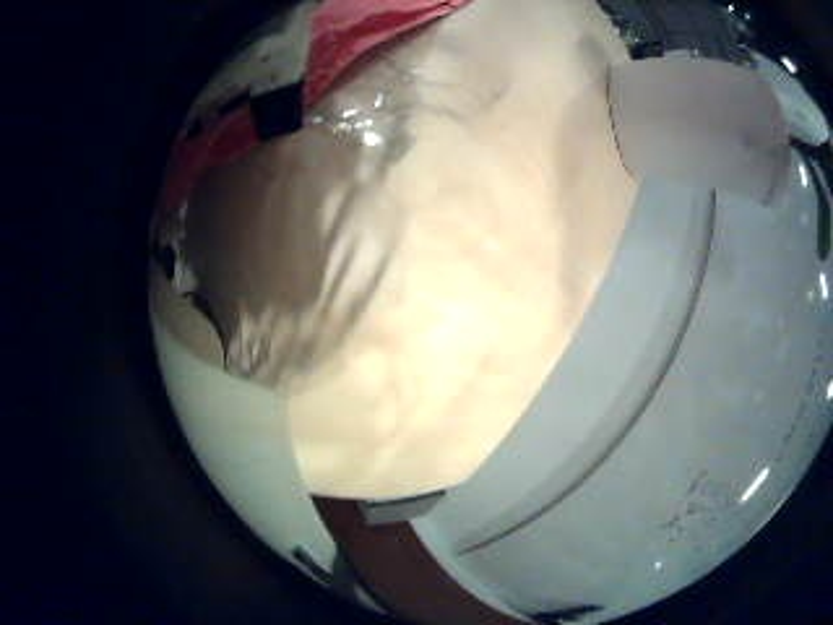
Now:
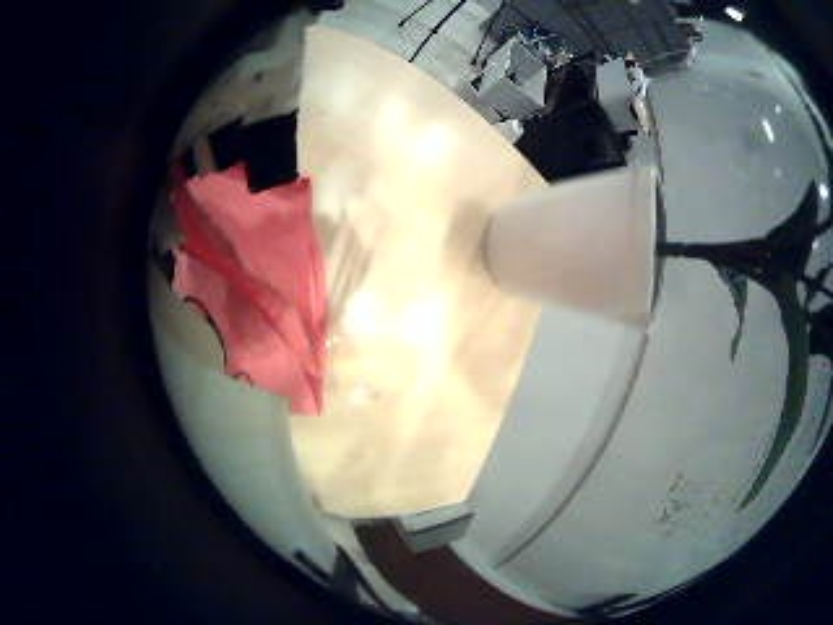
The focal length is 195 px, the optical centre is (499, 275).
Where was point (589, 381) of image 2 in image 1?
[622, 349]
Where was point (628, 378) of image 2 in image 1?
[667, 352]
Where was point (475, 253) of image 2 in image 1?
[598, 78]
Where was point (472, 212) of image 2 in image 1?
[597, 48]
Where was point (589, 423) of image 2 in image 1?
[614, 400]
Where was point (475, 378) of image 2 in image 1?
[568, 246]
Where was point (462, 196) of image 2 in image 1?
[589, 32]
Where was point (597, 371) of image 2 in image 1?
[633, 338]
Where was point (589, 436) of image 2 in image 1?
[611, 416]
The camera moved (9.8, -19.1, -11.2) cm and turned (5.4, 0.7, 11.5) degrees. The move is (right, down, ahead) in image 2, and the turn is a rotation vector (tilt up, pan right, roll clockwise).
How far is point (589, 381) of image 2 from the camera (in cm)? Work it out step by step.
Same point in image 1: (622, 349)
Lens distortion: too large to triangulate
Depth by eye ≈ 63.4 cm
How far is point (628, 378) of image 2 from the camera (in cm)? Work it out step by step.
Same point in image 1: (667, 352)
Lens distortion: too large to triangulate
Depth by eye ≈ 54.9 cm
